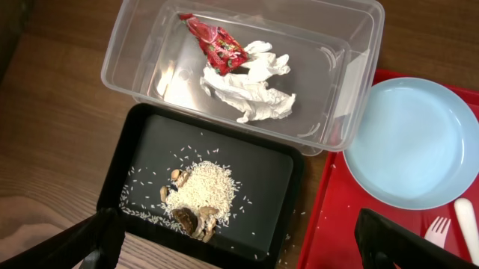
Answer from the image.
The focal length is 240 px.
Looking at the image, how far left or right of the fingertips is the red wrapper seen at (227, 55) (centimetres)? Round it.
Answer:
2 left
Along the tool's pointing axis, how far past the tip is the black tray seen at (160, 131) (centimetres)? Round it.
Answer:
28
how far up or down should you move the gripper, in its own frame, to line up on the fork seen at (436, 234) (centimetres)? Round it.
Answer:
20 down
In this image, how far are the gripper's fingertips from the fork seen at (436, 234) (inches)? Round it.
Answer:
15
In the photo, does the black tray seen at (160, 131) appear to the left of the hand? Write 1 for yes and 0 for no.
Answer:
1
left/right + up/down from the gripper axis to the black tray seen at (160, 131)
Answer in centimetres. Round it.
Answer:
13 left, then 9 down
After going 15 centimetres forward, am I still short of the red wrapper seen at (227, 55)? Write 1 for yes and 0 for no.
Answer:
1
